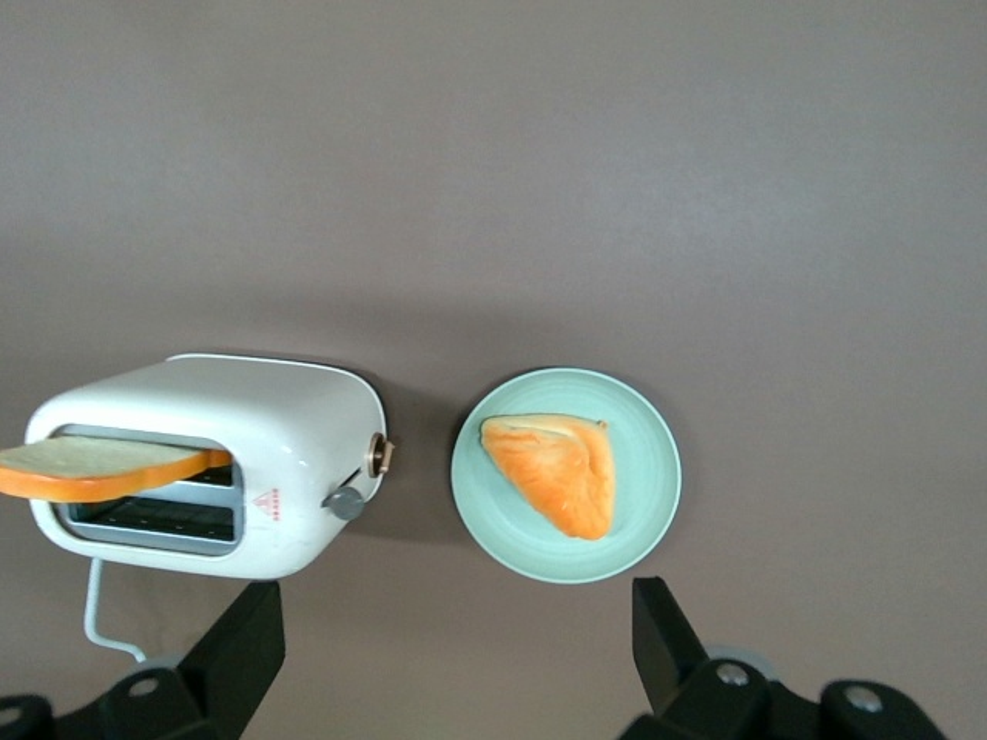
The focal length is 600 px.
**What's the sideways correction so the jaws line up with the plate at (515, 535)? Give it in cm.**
right 2.2

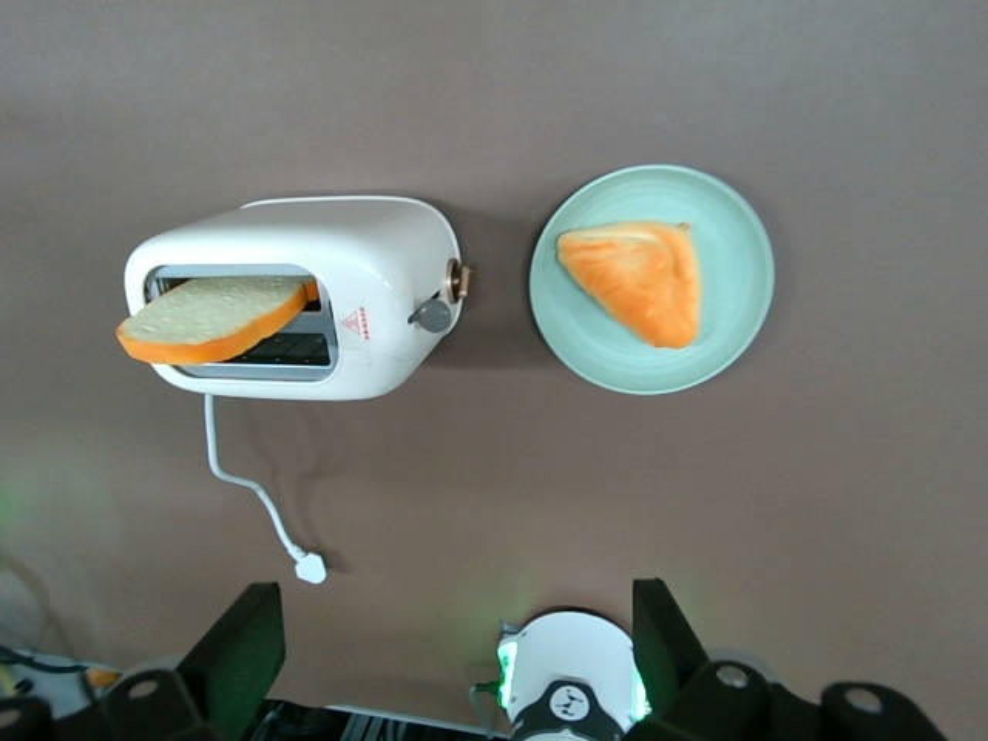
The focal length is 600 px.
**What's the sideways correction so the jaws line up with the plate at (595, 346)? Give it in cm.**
right 9.4

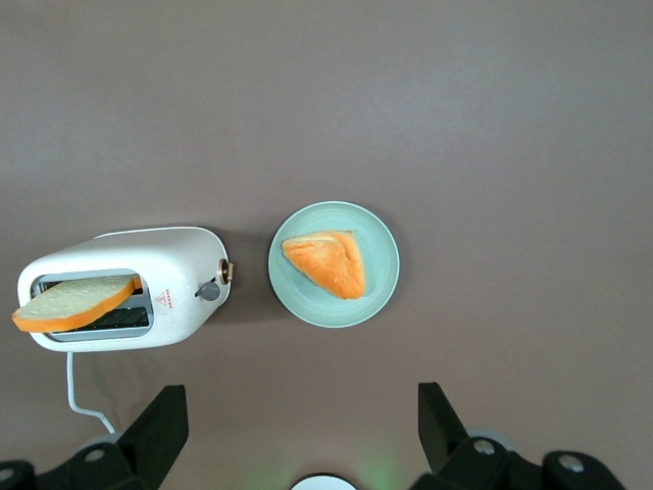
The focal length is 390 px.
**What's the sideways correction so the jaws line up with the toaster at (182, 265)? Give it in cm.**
left 17.3

